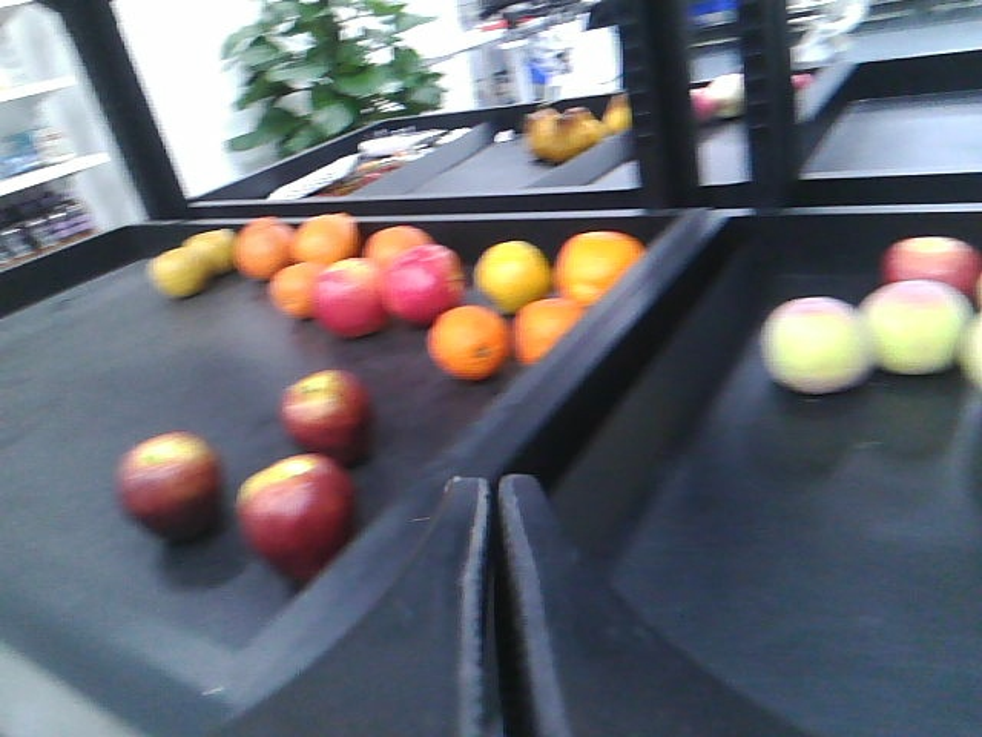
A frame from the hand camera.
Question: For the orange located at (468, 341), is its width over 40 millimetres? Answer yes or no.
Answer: Yes

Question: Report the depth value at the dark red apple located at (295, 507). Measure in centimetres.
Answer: Roughly 49.8 centimetres from the viewpoint.

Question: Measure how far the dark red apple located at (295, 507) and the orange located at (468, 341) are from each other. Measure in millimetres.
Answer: Roughly 275 millimetres in a straight line.

